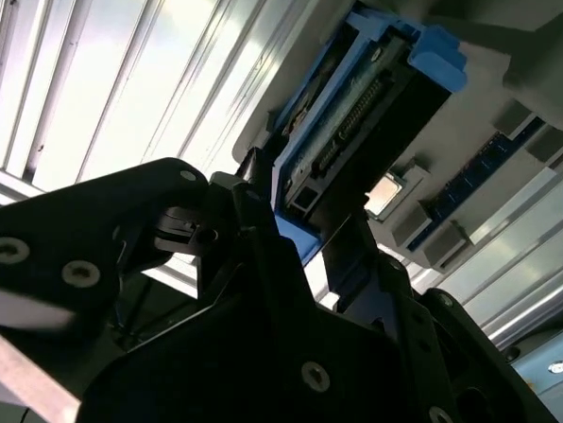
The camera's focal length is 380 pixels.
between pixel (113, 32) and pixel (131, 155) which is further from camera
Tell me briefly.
Pixel (131, 155) sits farther back.
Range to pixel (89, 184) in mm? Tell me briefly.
I'd say 86 mm.
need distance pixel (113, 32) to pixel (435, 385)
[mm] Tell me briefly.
I get 279 mm.
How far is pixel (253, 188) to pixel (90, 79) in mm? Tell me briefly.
I'd say 220 mm.
